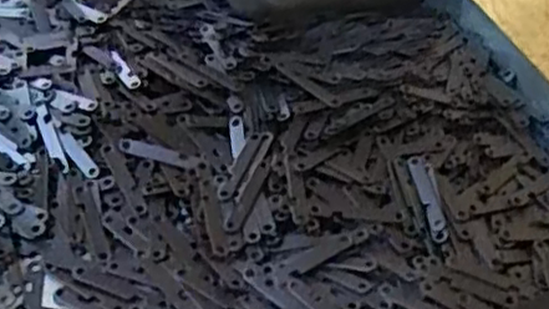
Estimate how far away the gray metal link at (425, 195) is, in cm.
42.9
